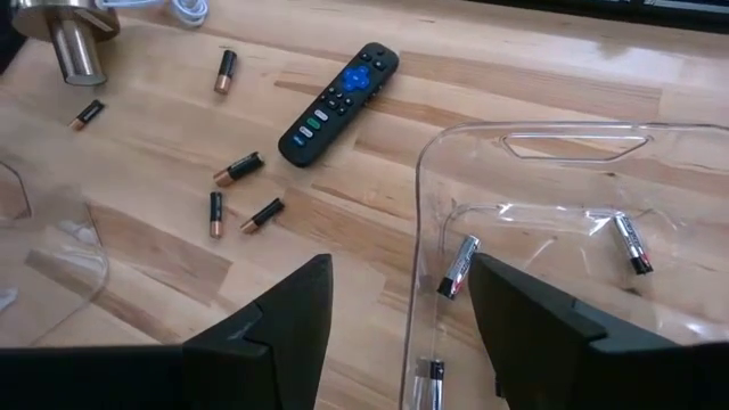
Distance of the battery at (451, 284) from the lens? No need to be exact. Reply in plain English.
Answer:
Close to 28 cm.
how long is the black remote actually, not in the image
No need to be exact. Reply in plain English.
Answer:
Somewhere around 14 cm.
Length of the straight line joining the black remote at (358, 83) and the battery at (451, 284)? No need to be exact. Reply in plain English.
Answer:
Around 20 cm, point to point.
